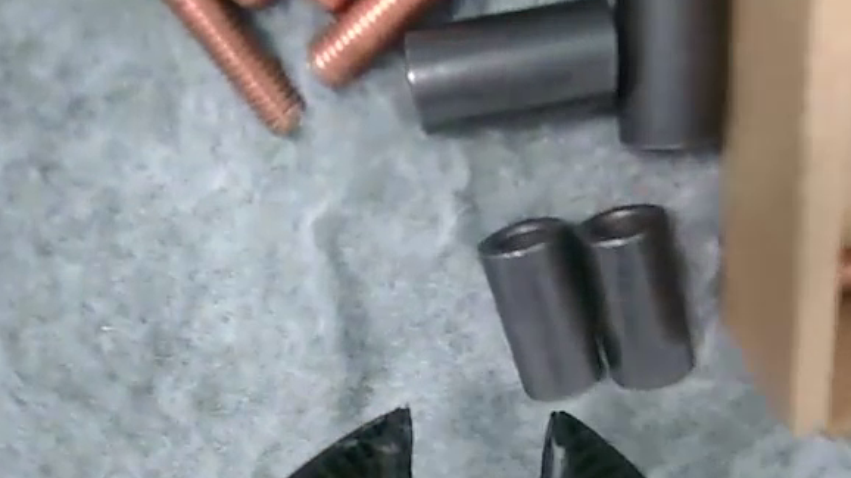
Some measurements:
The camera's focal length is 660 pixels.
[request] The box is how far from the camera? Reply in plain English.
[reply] About 3.4 inches.
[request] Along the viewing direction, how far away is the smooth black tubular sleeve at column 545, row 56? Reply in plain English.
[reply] About 4.3 inches.
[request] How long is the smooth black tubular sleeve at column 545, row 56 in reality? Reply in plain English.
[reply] 1.4 inches.
